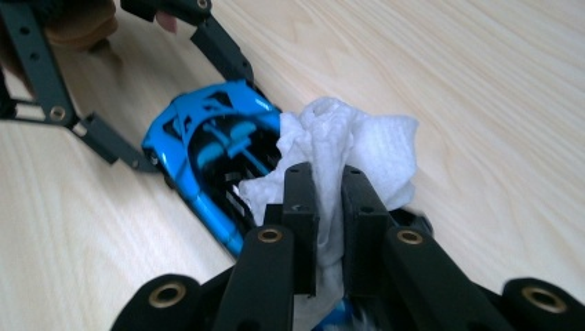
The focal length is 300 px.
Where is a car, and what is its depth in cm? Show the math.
Pixel: (210, 141)
Endpoints: (183, 199), (275, 108)
Apparent size = √((275 - 183)² + (199 - 108)²) = 129 px
True size ≈ 6.3 cm
Depth = focal length · true size / apparent size = 300 · 6.3 / 129 = 14.7 cm
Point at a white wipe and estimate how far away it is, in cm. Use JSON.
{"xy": [334, 137], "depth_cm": 9.0}
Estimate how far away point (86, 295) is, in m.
0.135
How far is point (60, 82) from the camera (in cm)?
12.6
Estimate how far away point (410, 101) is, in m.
0.186
